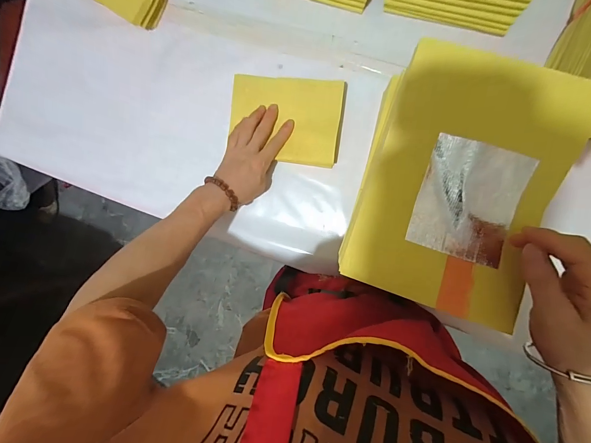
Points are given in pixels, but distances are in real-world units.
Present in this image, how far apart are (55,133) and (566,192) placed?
795mm

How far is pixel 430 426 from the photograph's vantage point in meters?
0.181

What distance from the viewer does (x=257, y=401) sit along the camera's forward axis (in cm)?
17.4

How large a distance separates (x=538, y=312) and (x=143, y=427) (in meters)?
0.289

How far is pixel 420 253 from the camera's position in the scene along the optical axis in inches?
11.06

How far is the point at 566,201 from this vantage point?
41.8 cm

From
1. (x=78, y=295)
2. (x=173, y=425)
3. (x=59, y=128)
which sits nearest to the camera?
(x=173, y=425)

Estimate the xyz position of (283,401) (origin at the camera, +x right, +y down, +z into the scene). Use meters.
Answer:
(-0.007, 0.103, 0.172)

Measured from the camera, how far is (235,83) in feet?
1.430

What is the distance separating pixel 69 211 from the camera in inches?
63.63

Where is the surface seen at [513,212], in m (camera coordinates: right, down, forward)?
(0.200, -0.008, 0.278)

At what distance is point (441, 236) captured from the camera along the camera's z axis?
0.285 m

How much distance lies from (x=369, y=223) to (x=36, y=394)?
28.5cm

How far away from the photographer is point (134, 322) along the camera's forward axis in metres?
0.257

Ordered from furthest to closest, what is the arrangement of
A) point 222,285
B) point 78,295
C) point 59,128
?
point 222,285 > point 59,128 > point 78,295

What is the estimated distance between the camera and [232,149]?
0.431 m

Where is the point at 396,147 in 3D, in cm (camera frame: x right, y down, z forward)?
(9.6, -7.0, 28.7)

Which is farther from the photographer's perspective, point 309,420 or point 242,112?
point 242,112

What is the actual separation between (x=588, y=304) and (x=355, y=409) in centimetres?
18.1

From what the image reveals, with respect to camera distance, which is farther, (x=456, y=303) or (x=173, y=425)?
(x=456, y=303)

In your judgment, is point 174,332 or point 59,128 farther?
point 174,332

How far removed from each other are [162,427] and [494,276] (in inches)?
11.36

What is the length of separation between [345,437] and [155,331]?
0.191 m
